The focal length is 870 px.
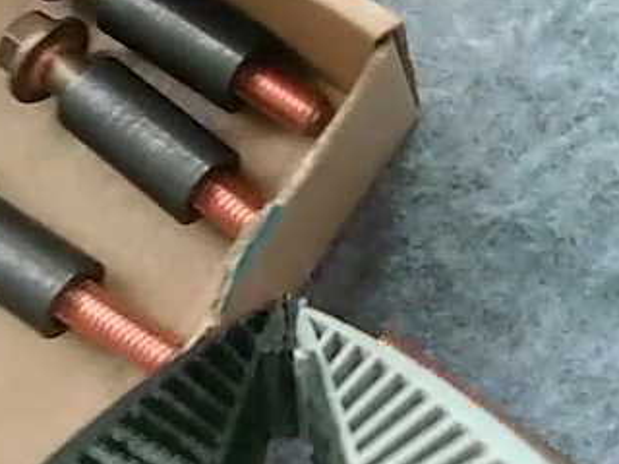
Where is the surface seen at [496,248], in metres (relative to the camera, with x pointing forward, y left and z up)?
(0.171, -0.037, -0.003)

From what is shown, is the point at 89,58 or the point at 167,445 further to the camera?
the point at 89,58

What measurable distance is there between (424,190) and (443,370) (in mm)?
36

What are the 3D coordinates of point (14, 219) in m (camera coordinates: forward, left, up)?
(0.176, 0.059, 0.003)

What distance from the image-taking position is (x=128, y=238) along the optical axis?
186 mm

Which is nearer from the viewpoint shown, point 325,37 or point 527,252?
point 325,37

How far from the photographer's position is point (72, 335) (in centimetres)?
18.5

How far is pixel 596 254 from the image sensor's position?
0.17m

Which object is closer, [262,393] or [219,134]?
[262,393]

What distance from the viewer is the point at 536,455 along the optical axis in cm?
9.4

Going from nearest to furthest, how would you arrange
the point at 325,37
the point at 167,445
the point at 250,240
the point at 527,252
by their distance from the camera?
1. the point at 167,445
2. the point at 250,240
3. the point at 325,37
4. the point at 527,252

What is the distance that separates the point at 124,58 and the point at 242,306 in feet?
0.25

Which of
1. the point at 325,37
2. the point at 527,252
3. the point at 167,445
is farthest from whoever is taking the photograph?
the point at 527,252

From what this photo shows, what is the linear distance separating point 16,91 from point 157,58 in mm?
30

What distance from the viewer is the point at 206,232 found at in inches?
7.16

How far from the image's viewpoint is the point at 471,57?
0.18 metres

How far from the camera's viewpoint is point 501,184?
0.17 m

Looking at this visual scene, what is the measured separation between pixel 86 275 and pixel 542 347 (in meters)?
0.09

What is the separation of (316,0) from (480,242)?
0.06 metres

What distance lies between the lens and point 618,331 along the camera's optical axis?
0.537 feet

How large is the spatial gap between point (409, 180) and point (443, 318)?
1.12 inches

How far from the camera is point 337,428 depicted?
0.340 feet

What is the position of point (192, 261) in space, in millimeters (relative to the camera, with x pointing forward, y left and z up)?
(182, 24, -6)
